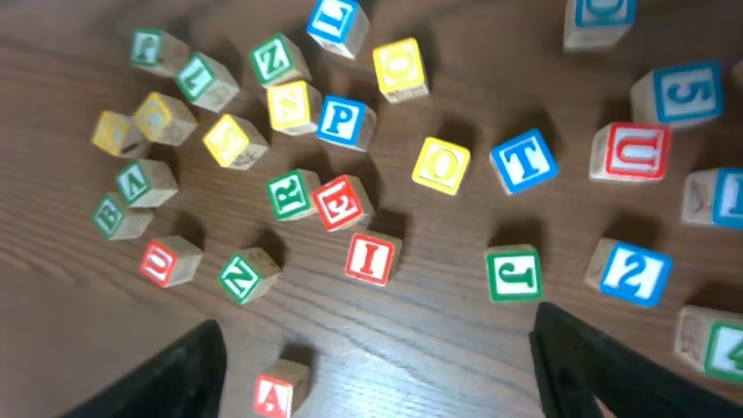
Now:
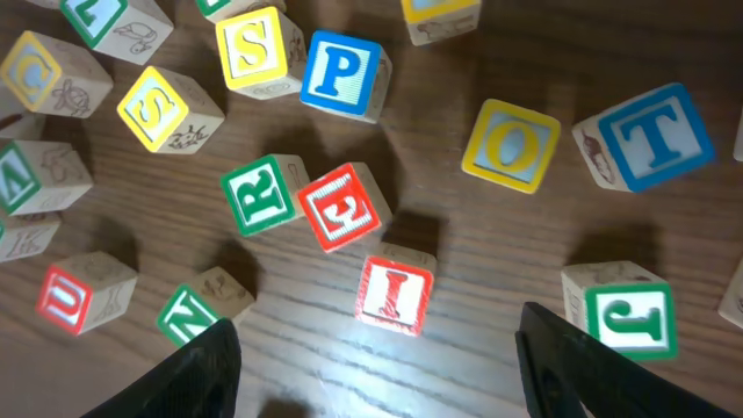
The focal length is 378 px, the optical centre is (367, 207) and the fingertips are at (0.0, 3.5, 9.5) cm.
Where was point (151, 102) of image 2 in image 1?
[225, 136]
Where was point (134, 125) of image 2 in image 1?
[213, 150]
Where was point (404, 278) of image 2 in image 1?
[376, 247]
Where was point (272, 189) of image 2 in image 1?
[297, 191]
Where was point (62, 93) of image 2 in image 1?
[169, 130]
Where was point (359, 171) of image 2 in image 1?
[351, 180]
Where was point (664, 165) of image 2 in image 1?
[529, 177]
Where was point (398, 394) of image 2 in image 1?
[377, 339]
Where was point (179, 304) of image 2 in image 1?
[233, 266]
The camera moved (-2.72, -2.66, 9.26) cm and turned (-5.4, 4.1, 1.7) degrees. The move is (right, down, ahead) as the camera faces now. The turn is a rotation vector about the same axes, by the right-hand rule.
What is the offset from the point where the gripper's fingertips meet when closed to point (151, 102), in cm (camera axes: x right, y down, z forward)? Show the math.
Match in image 1: (225, 136)
Lens distortion: small
Without the rotation = (225, 136) rotated by (5.4, -4.1, -1.7) degrees = (187, 100)
Disparity in x = 187 − 151 = 36 px
Pixels from centre = 187 − 367 = -180 px
Depth = (focal length × move right − pixels from centre × move ahead) / disparity = (378 × (-2.72) − (-180) × 9.26) / 36 = (-1028.16 − (-1666.8)) / 36 = 638.64 / 36 = 17.7 cm
Right of the camera = (x − centre x) × depth / focal length = (151 − 367) × 17.7 / 378 = -10.1 cm
Down from the camera = (y − centre y) × depth / focal length = (102 − 207) × 17.7 / 378 = -4.9 cm
Offset = (right, down, depth) − fingertips = (-10.1, -4.9, 17.7) − (0.0, 3.5, 9.5) = (-10.1, -8.4, 8.2) cm
Would the fingertips close on that exact spot? no
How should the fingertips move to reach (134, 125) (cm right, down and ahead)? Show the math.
Match in image 1: (213, 150)
Lens distortion: small
Without the rotation = (213, 150) rotated by (5.4, -4.1, -1.7) degrees = (175, 116)
Disparity in x = 175 − 134 = 41 px
Pixels from centre = 175 − 367 = -192 px
Depth = (focal length × move right − pixels from centre × move ahead) / disparity = (378 × (-2.72) − (-192) × 9.26) / 41 = (-1028.16 − (-1777.92)) / 41 = 749.76 / 41 = 18.3 cm
Right of the camera = (x − centre x) × depth / focal length = (134 − 367) × 18.3 / 378 = -11.3 cm
Down from the camera = (y − centre y) × depth / focal length = (125 − 207) × 18.3 / 378 = -4.0 cm
Offset = (right, down, depth) − fingertips = (-11.3, -4.0, 18.3) − (0.0, 3.5, 9.5) = (-11.3, -7.5, 8.8) cm
Would the fingertips close on that exact spot? no
